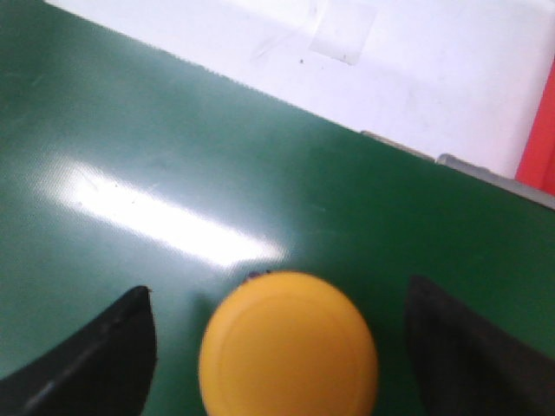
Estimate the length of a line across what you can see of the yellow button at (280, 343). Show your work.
True size ≈ 4.6 cm
Edges: (202, 343), (373, 343)
Size in the image = 373 - 202 = 171 px
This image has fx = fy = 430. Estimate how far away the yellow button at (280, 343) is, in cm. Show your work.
Distance from the camera = focal length * true size / size in the image = 430 * 4.6 / 171 = 11.6 cm
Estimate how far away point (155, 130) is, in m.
0.18
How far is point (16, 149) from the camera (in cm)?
17.9
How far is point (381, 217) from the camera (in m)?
0.17
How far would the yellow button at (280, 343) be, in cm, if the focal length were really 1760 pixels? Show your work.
Distance from the camera = focal length * true size / size in the image = 1760 * 4.6 / 171 = 47.3 cm
